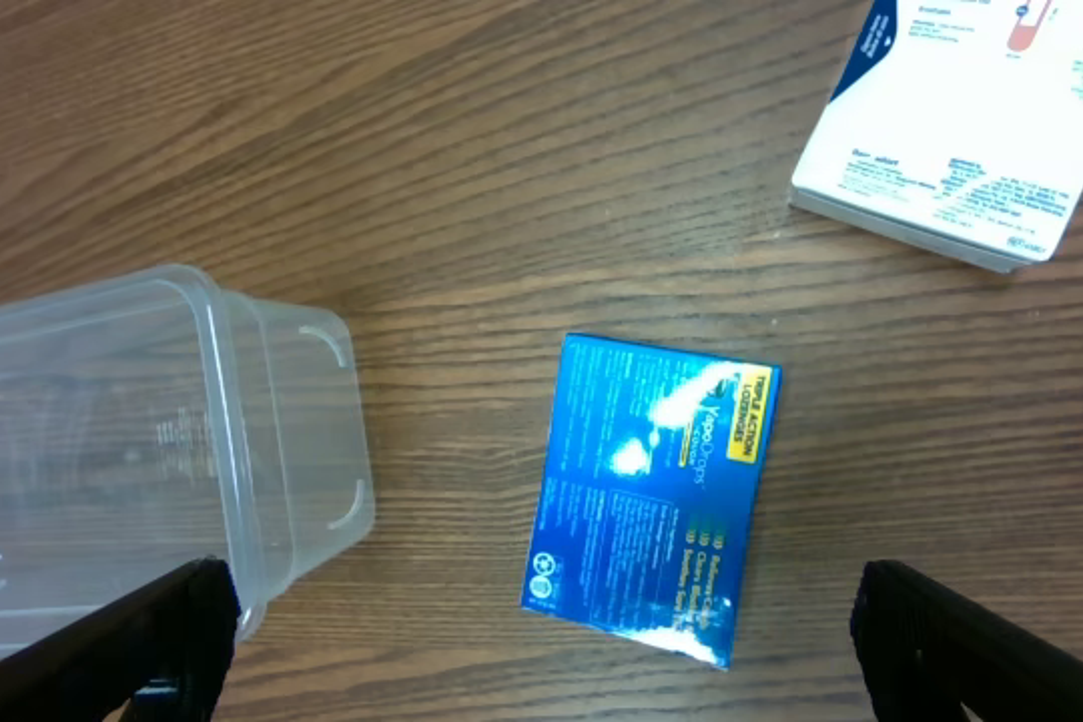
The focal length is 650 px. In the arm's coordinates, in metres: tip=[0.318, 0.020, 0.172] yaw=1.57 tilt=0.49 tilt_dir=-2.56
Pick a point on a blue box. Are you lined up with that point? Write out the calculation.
Blue box: at (664, 412)
Spot straight below the gripper: (654, 445)
Gap right in the picture ≈ 0.003 m
Gap up in the picture ≈ 0.012 m
Picture right, in the arm's axes = (cos(yaw), sin(yaw)) = (cos(1.57), sin(1.57)) = (0.001, 1.000)
Picture up, in the arm's axes = (-sin(yaw), cos(yaw)) = (-1.000, 0.001)
Move = gap right × picture right + gap up × picture up = 0.003 × (0.001, 1.000) + 0.012 × (-1.000, 0.001) = (-0.012, 0.003) m
New position = tip + move = (0.318, 0.020) + (-0.012, 0.003) = (0.306, 0.023) m
Distance to move = √((-0.012)² + 0.003²) = 0.012 m
Lined up (within 0.02 m)? 0.012 < 0.02, so yes
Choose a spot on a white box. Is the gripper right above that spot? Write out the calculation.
White box: at (953, 147)
Spot straight below the gripper: (654, 445)
Gap right in the picture ≈ 0.093 m
Gap up in the picture ≈ 0.100 m
Picture right, in the arm's axes = (cos(yaw), sin(yaw)) = (cos(1.57), sin(1.57)) = (0.001, 1.000)
Picture up, in the arm's axes = (-sin(yaw), cos(yaw)) = (-1.000, 0.001)
Move = gap right × picture right + gap up × picture up = 0.093 × (0.001, 1.000) + 0.100 × (-1.000, 0.001) = (-0.100, 0.093) m
New position = tip + move = (0.318, 0.020) + (-0.100, 0.093) = (0.218, 0.113) m
Distance to move = √((-0.100)² + 0.093²) = 0.137 m
Lined up (within 0.02 m)? 0.137 ≥ 0.02, so no
